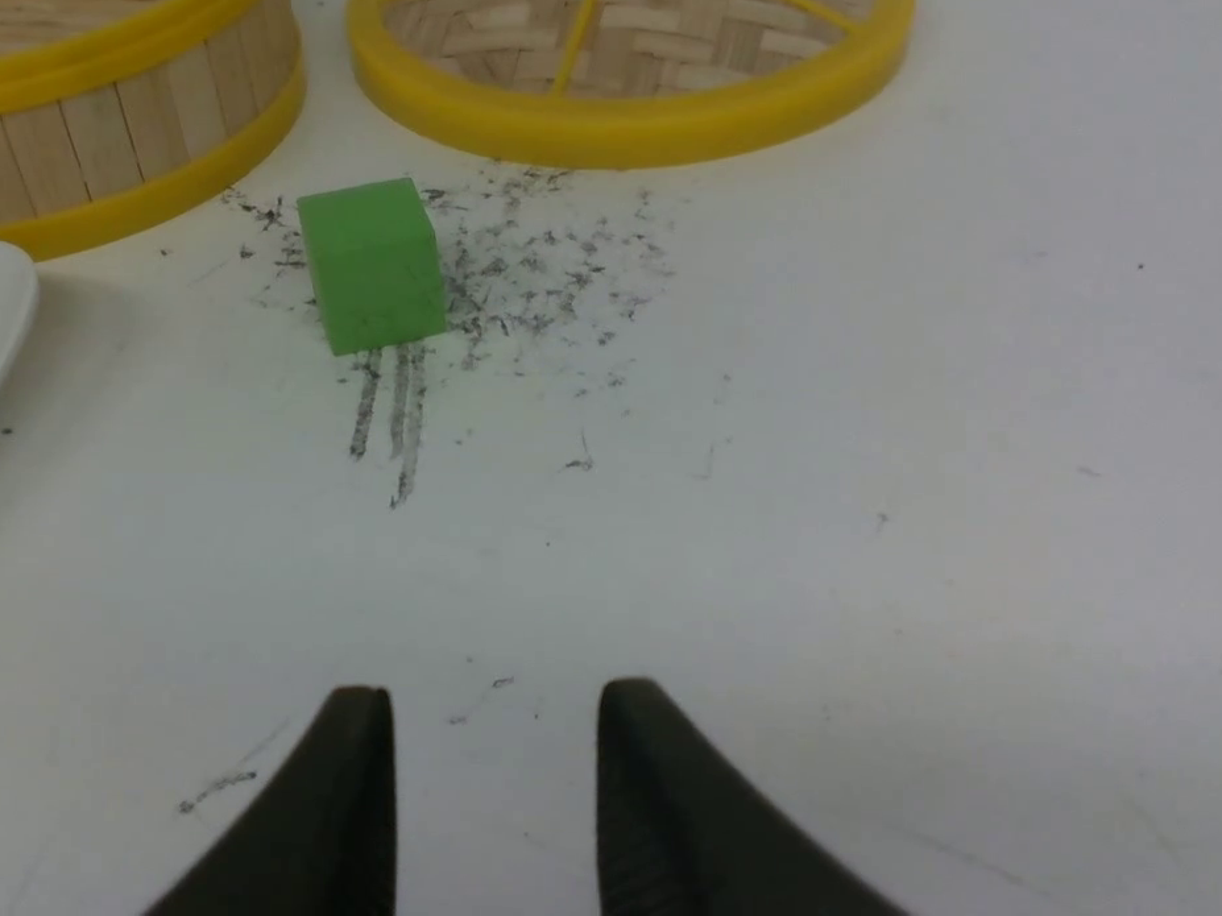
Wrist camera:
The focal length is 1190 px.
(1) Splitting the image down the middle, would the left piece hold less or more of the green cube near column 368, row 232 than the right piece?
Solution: more
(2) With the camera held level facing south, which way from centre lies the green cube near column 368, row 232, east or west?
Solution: east
